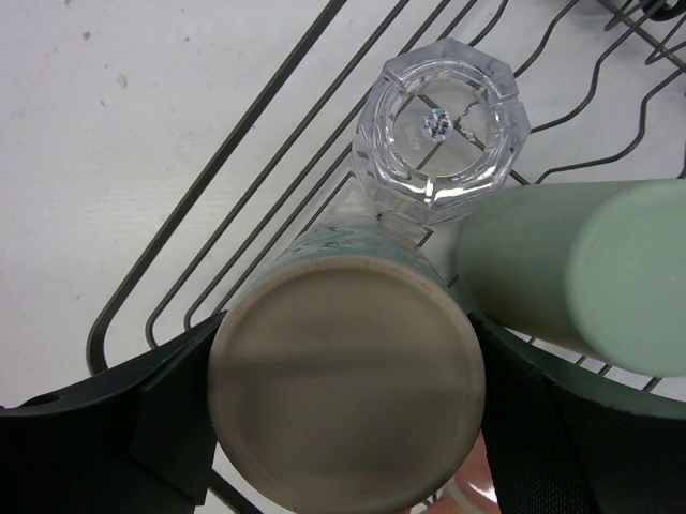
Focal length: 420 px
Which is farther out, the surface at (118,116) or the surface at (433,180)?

It's the surface at (118,116).

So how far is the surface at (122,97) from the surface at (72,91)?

Estimated: 1.4 in.

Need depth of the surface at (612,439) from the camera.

That's 2.4 in.

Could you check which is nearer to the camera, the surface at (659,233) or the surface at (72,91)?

The surface at (659,233), by the look of it.

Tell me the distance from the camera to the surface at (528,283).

I'd estimate 5.9 in.

